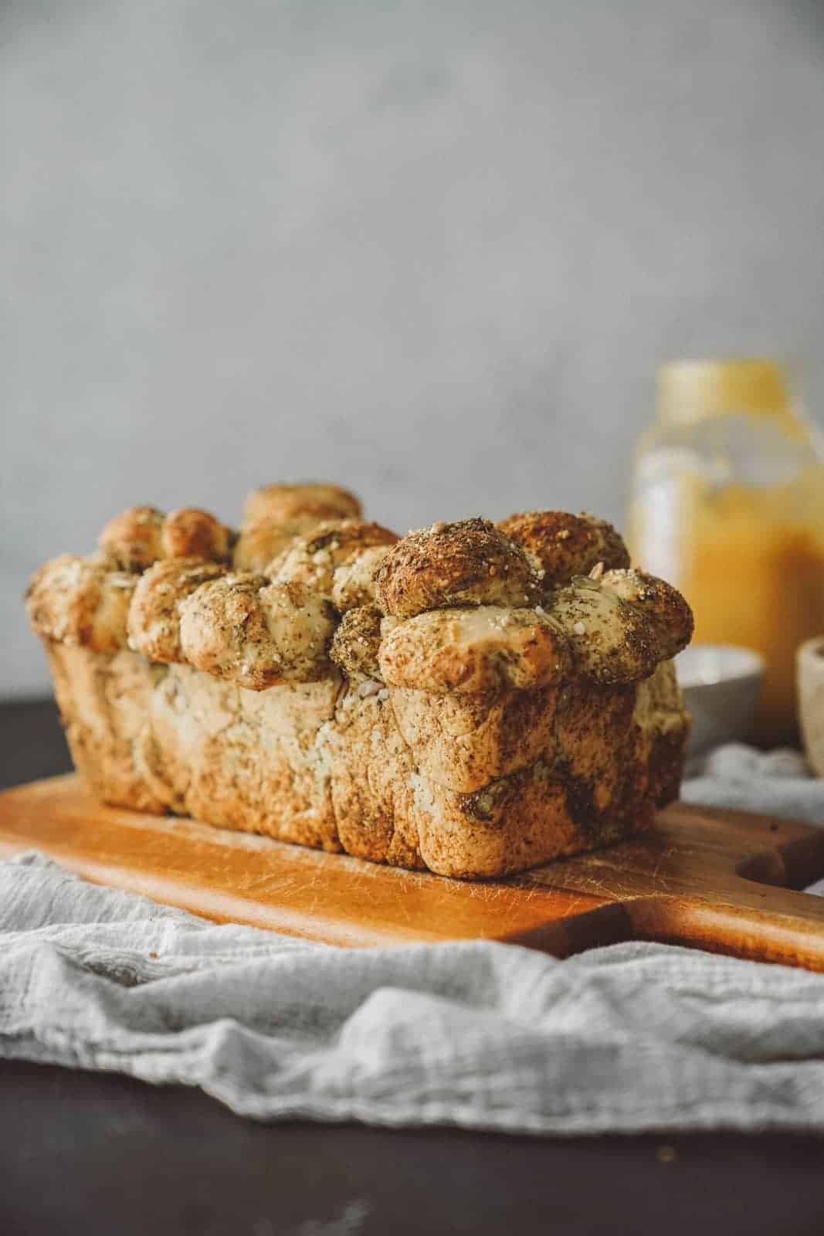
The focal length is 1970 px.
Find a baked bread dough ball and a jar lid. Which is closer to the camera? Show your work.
Baked bread dough ball: pixel (472, 650), depth ≈ 63.1 cm
Jar lid: pixel (722, 388), depth ≈ 92.5 cm
Comparison: 63.1 < 92.5
Closer: baked bread dough ball
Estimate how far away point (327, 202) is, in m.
1.154
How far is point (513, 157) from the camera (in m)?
1.107
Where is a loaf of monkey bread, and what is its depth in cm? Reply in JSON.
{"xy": [373, 677], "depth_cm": 67.8}
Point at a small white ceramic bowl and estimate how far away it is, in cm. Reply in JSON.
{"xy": [719, 692], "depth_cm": 84.8}
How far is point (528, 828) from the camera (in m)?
0.665
